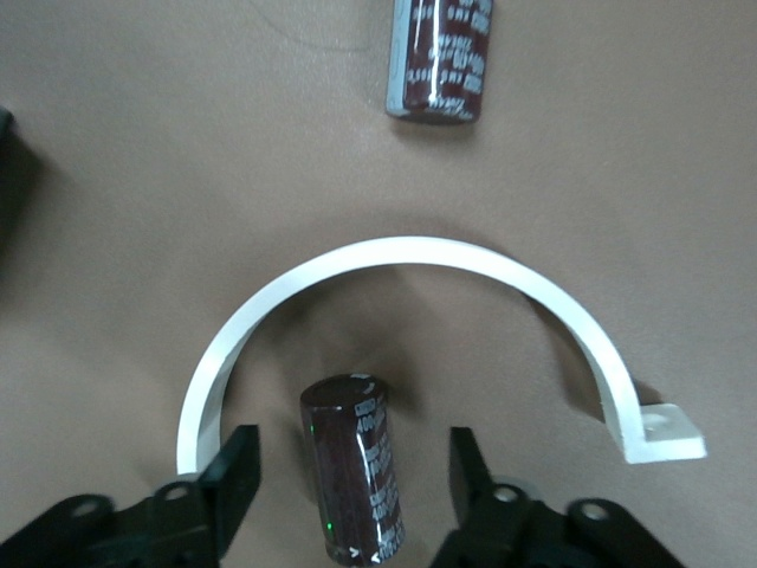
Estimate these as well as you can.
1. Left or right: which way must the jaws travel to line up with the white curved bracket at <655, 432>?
Right
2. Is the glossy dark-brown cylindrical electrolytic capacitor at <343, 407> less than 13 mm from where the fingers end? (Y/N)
N
